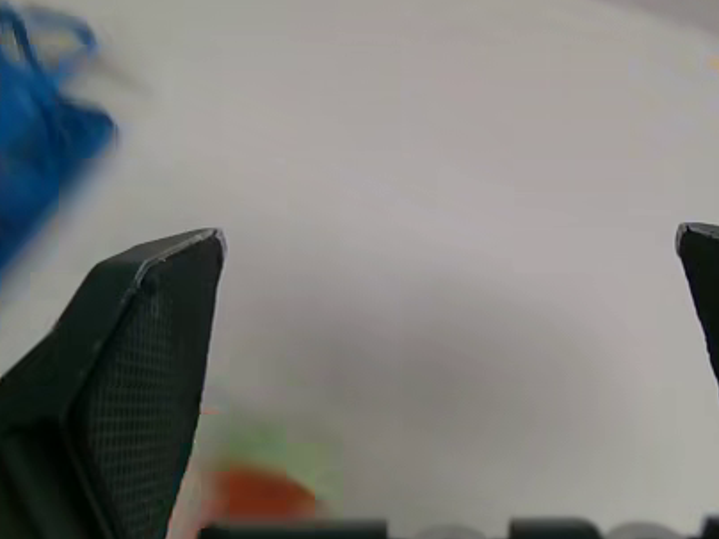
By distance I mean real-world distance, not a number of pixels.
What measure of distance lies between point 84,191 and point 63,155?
1.7cm

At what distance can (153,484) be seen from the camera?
7.7 centimetres

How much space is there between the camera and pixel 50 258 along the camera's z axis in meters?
0.237

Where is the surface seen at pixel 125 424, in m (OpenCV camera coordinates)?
(-0.023, 0.015, 0.071)

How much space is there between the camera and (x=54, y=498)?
0.065 m

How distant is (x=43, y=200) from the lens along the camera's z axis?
249 mm

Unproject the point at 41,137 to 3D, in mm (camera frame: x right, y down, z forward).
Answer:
(-114, -48, 255)

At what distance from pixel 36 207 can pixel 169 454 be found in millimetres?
193

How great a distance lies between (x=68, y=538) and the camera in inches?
2.63

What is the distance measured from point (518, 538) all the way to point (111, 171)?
0.242 metres

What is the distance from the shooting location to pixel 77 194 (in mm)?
256

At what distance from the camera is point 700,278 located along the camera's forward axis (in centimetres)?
9.6

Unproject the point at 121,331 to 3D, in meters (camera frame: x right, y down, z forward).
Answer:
(-0.024, 0.006, 0.071)

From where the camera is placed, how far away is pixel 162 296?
8.1 centimetres

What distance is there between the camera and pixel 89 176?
0.262m
